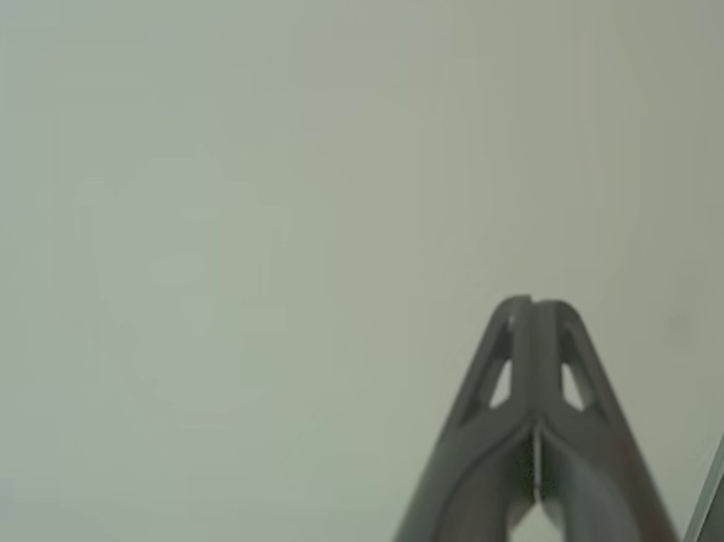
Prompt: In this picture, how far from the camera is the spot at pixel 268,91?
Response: That's 61.9 cm.

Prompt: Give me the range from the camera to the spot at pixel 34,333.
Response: I'd say 74.6 cm.

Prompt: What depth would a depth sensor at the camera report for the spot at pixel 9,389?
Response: Around 78.3 cm.

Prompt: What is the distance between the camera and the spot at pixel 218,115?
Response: The depth is 63.1 cm.

